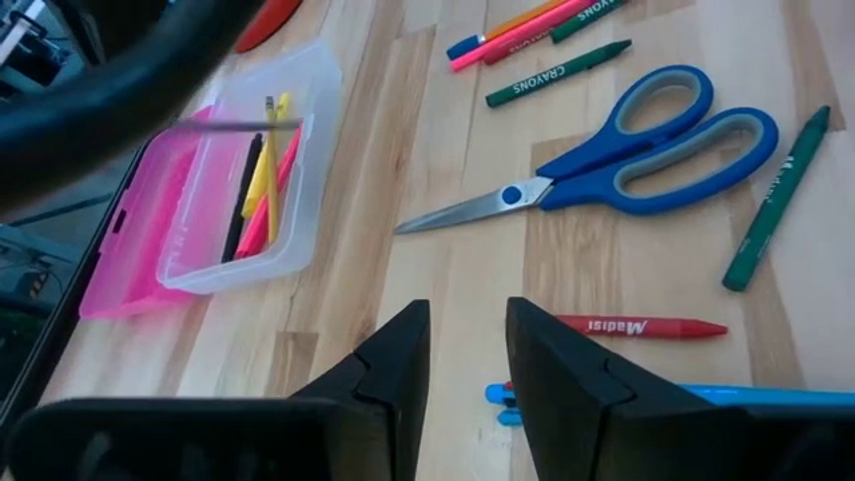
From the viewpoint of someone looking back toward the camera, is the green crayon near [755, 242] right of the blue-handled scissors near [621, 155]?
a) yes b) no
b) no
Looking from the camera, should the label 'the blue-handled scissors is on the right of the green crayon near [755, 242]' be rejected?
a) yes b) no
a) yes
For someone looking through this camera's viewfinder, is the red crayon near [616, 326] on their right or left?
a) right b) left
a) right
Which edge of the image, left or right, is the gripper closer to than the red crayon near [616, 326] is?
a) right b) left
b) left
Reading the picture downward from its upper edge, which comes last, the blue-handled scissors or the red crayon near [616, 326]?
a) the red crayon b) the blue-handled scissors
a) the red crayon
